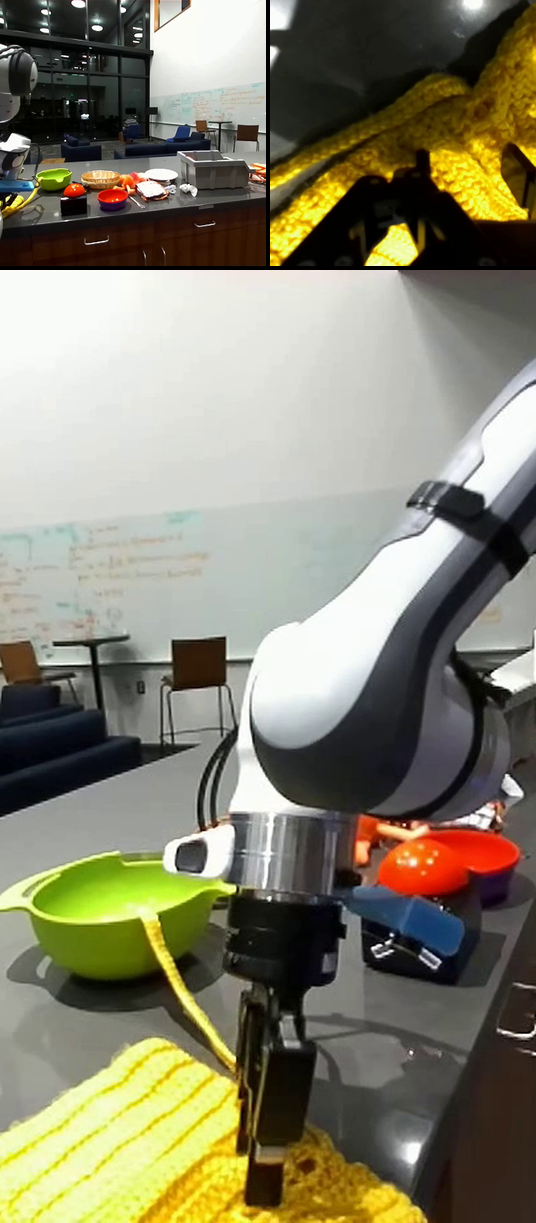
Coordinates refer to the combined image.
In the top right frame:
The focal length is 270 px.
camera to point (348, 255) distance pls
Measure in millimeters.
81 millimeters

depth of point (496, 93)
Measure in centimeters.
13.4 centimeters

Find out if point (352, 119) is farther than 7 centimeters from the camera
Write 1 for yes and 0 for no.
1

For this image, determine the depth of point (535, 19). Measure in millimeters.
129 millimeters

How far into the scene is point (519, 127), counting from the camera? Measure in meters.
0.152 meters

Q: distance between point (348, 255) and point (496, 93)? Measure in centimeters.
10.0 centimeters

